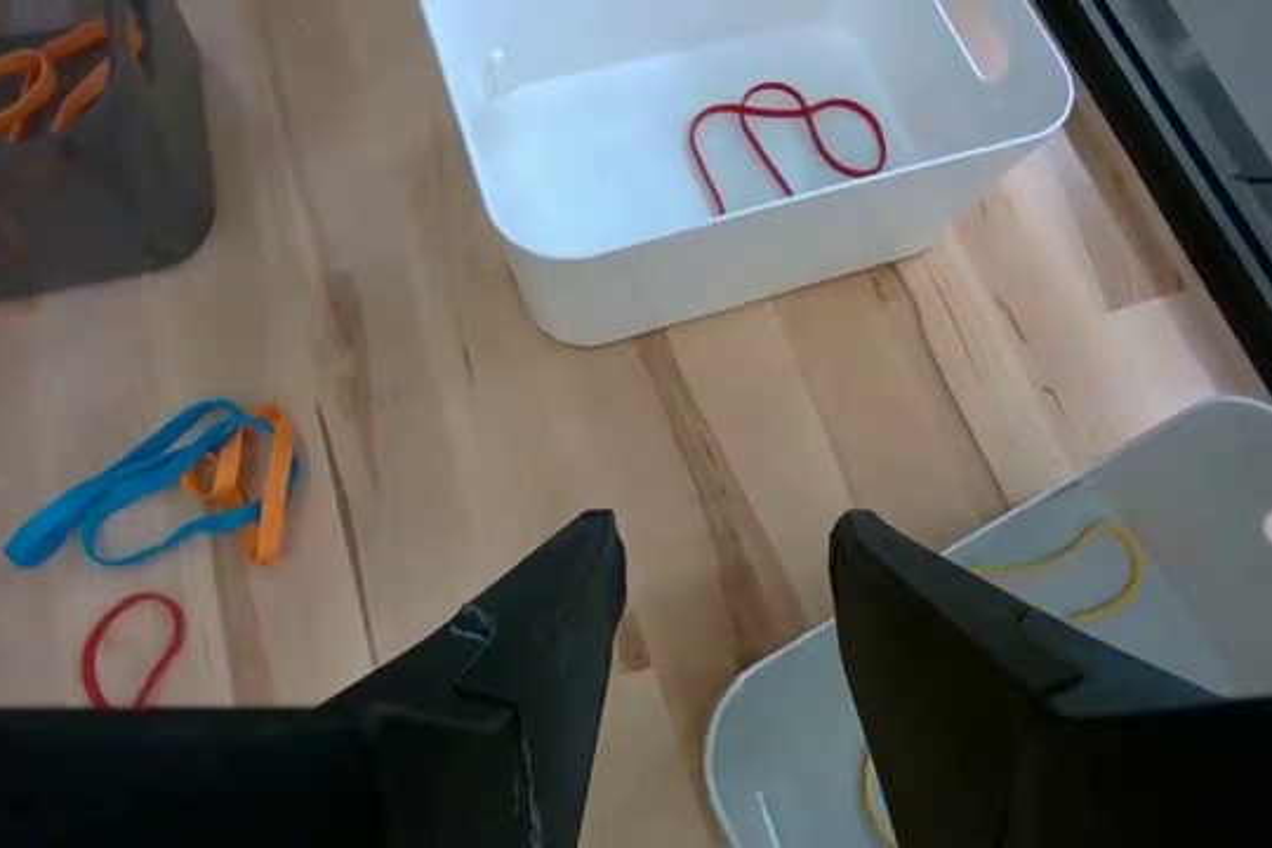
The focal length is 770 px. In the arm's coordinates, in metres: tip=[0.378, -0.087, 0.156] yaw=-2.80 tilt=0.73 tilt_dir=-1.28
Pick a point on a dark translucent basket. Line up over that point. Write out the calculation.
Dark translucent basket: at (64, 210)
Spot straight below the gripper: (678, 648)
Error right in the picture ≈ -0.200 m
Error up in the picture ≈ 0.128 m
Picture right, in the arm's axes = (cos(yaw), sin(yaw)) = (cos(-2.80), sin(-2.80)) = (-0.942, -0.335)
Picture up, in the arm's axes = (-sin(yaw), cos(yaw)) = (0.335, -0.942)
Move = error right · picture right + error up · picture up = -0.200 · (-0.942, -0.335) + 0.128 · (0.335, -0.942) = (0.231, -0.054) m
New position = tip + move = (0.378, -0.087) + (0.231, -0.054) = (0.609, -0.141) m
Length of the move = √(0.231² + (-0.054)²) = 0.237 m
Lined up before the move (within 0.02 m)? 0.237 ≥ 0.02, so no
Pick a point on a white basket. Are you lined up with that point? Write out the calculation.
White basket: at (583, 78)
Spot straight below the gripper: (678, 648)
Error right in the picture ≈ -0.041 m
Error up in the picture ≈ 0.232 m
Picture right, in the arm's axes = (cos(yaw), sin(yaw)) = (cos(-2.80), sin(-2.80)) = (-0.942, -0.335)
Picture up, in the arm's axes = (-sin(yaw), cos(yaw)) = (0.335, -0.942)
Move = error right · picture right + error up · picture up = -0.041 · (-0.942, -0.335) + 0.232 · (0.335, -0.942) = (0.116, -0.205) m
New position = tip + move = (0.378, -0.087) + (0.116, -0.205) = (0.494, -0.292) m
Length of the move = √(0.116² + (-0.205)²) = 0.236 m
Lined up (within 0.02 m)? 0.236 ≥ 0.02, so no
